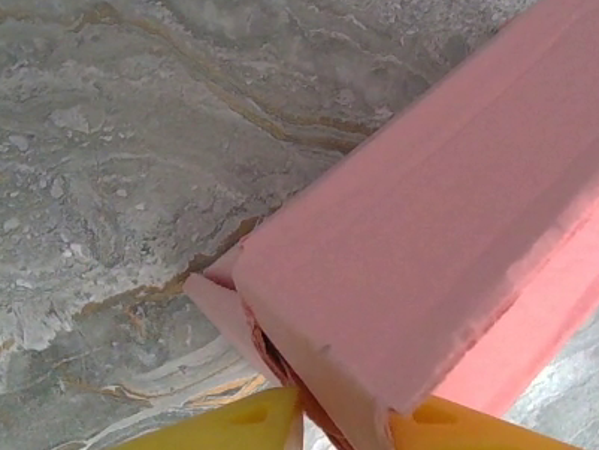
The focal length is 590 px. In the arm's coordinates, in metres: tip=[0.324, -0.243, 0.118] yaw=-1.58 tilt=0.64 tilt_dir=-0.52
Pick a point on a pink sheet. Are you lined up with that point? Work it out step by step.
Pink sheet: at (436, 266)
Spot straight below the gripper: (338, 420)
Error right in the image ~ 0.008 m
Error up in the image ~ 0.024 m
Image right, in the arm's axes = (cos(yaw), sin(yaw)) = (cos(-1.58), sin(-1.58)) = (-0.009, -1.000)
Image up, in the arm's axes = (-sin(yaw), cos(yaw)) = (1.000, -0.009)
Move = error right * image right + error up * image up = 0.008 * (-0.009, -1.000) + 0.024 * (1.000, -0.009) = (0.024, -0.008) m
Target = tip + move = (0.324, -0.243) + (0.024, -0.008) = (0.348, -0.251) m
Distance to move = sqrt(0.024**2 + (-0.008)**2) = 0.025 m
Lined up (within 0.02 m)? 0.025 >= 0.02, so no
